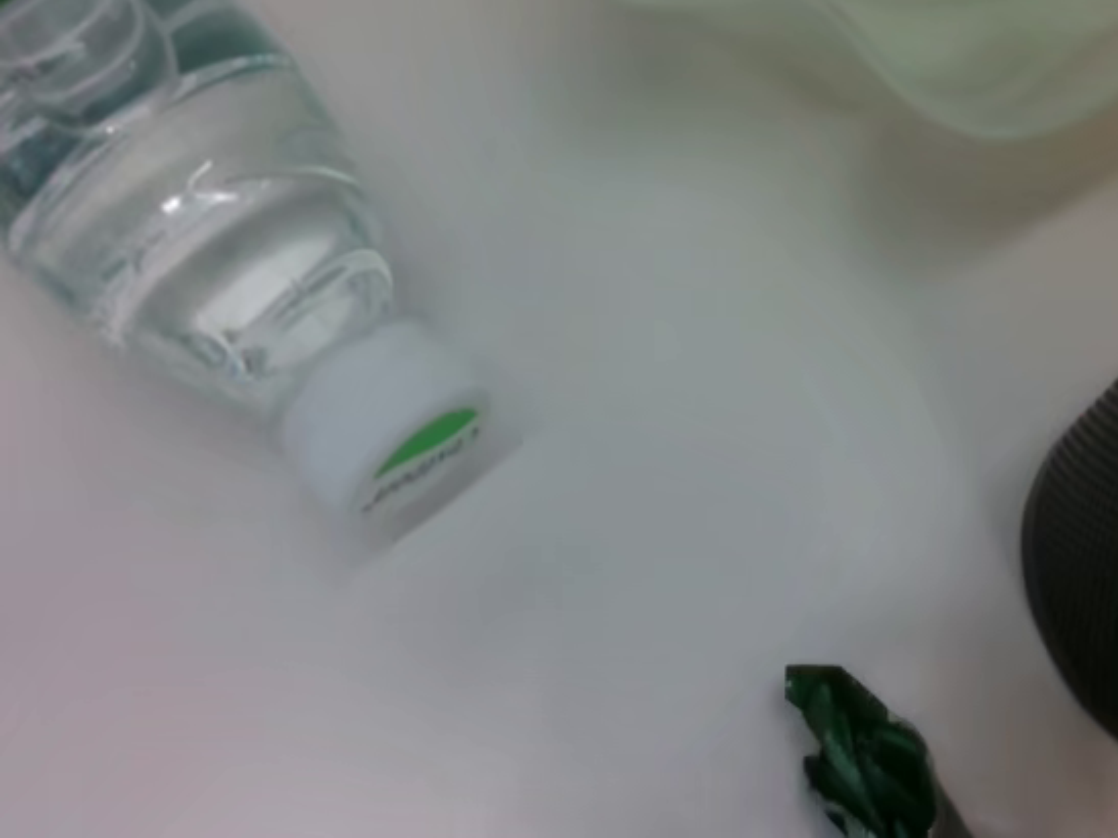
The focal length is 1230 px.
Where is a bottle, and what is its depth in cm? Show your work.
Position in the image: (184, 203)
Endpoints: (73, 313), (305, 86)
Size in pixels = sqrt((305 - 73)^2 + (313 - 86)^2) = 325 px
Physical size ≈ 5.4 cm
Depth = focal length * physical size / size in pixels = 1230 * 5.4 / 325 = 20.4 cm
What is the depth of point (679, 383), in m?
0.243
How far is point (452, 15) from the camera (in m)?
0.278
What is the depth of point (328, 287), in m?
0.200
